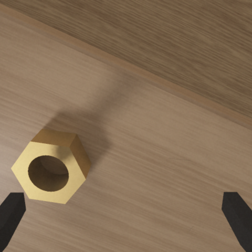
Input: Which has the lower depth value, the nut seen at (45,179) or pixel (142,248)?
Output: That's the nut seen at (45,179).
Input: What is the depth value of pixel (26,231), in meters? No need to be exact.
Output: 0.21 meters from the camera.
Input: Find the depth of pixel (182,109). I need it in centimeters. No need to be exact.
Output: Roughly 17 centimeters from the viewpoint.
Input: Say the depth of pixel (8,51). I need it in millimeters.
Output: Roughly 164 millimeters.
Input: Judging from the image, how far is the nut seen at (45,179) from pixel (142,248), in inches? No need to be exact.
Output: Close to 3 inches.
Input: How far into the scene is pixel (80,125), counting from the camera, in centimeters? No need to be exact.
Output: About 18 centimeters.
